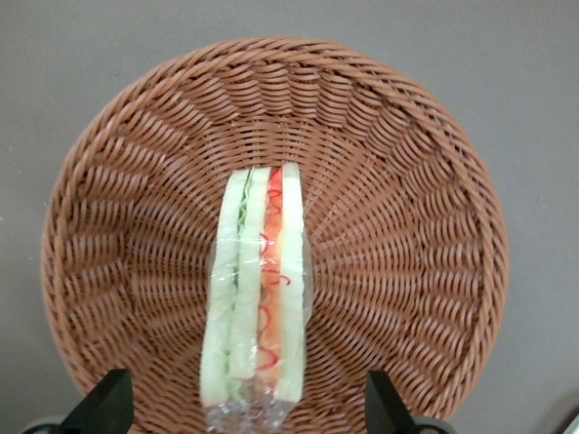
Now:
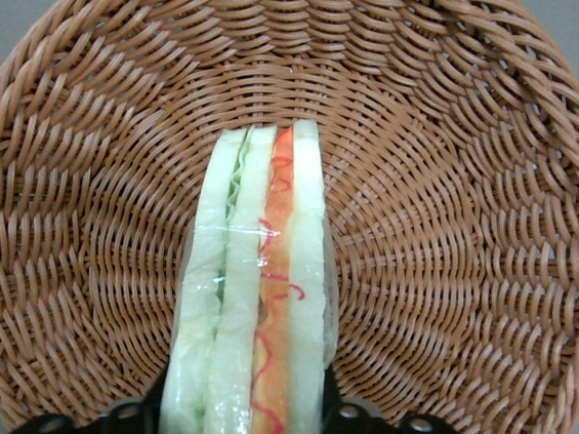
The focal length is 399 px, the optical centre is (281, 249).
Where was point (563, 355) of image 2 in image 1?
[473, 320]
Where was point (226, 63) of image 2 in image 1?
[232, 121]
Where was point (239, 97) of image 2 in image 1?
[242, 146]
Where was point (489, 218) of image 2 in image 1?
[424, 226]
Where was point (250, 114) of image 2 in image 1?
[251, 158]
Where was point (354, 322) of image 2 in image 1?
[331, 305]
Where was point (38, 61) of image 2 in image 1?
[108, 131]
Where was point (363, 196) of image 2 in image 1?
[333, 214]
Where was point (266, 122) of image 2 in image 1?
[263, 163]
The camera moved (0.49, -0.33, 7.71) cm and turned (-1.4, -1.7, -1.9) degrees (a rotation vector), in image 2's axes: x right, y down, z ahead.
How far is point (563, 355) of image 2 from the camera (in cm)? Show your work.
Same point in image 1: (473, 320)
Lens distortion: small
Corrected for the turn = (473, 320) rotated by (1.4, 1.7, 1.9) degrees = (485, 318)
Shift in x = 485 - 563 = -78 px
Pixels from centre = 485 - 281 = 204 px
Depth = (focal length * move right - pixels from centre * move ahead) / shift = (399 * 0.49 - 204 * 7.71) / (-78) = (195.51 - 1572.84) / (-78) = -1377.33 / (-78) = 17.7 cm
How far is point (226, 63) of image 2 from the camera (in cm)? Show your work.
Same point in image 1: (232, 121)
Lens distortion: small
Corrected for the turn = (232, 121) rotated by (1.4, 1.7, 1.9) degrees = (248, 109)
Shift in y = 109 - 63 = 46 px
Pixels from centre = 109 - 249 = -140 px
Depth = (focal length * move down - pixels from centre * move ahead) / shift = (399 * (-0.33) - (-140) * 7.71) / 46 = (-131.67 - (-1079.4)) / 46 = 947.73 / 46 = 20.6 cm
